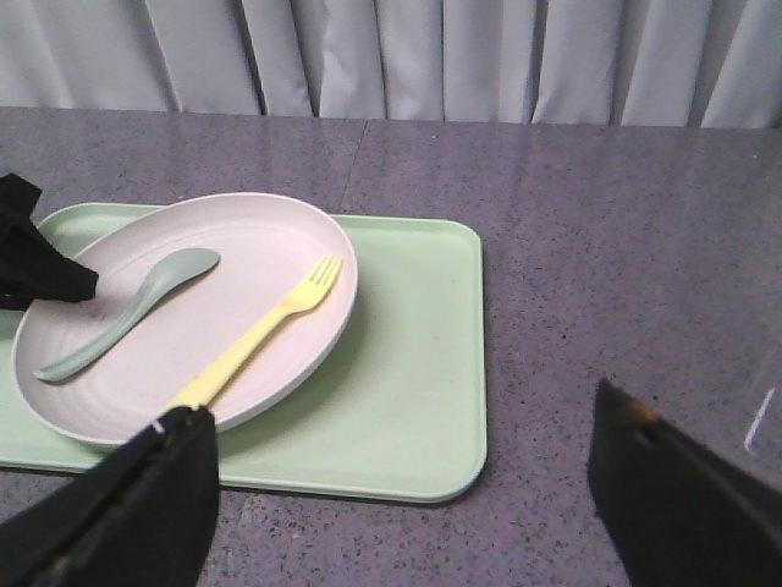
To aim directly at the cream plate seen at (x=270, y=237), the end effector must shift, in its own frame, down.
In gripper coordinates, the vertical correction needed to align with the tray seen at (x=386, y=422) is 0.14 m down.
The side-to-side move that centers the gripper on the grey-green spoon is 0.16 m left.
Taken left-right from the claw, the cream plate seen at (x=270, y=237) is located 0.10 m left.
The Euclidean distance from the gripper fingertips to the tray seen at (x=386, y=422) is 0.25 m.
